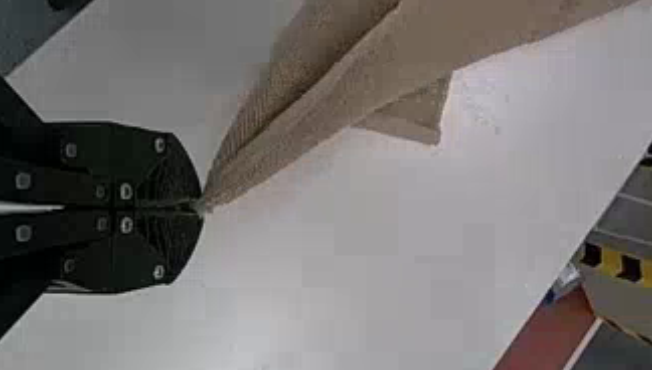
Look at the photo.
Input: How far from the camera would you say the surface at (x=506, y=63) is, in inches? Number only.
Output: 17.4
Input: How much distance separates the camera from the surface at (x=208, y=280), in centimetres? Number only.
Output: 32.9
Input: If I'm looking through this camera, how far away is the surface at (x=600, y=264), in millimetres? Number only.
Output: 2126
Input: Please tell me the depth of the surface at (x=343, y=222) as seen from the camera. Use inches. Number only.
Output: 15.0
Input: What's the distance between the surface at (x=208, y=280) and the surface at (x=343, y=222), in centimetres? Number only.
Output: 12.2
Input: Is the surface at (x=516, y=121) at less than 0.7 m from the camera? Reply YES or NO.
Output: YES
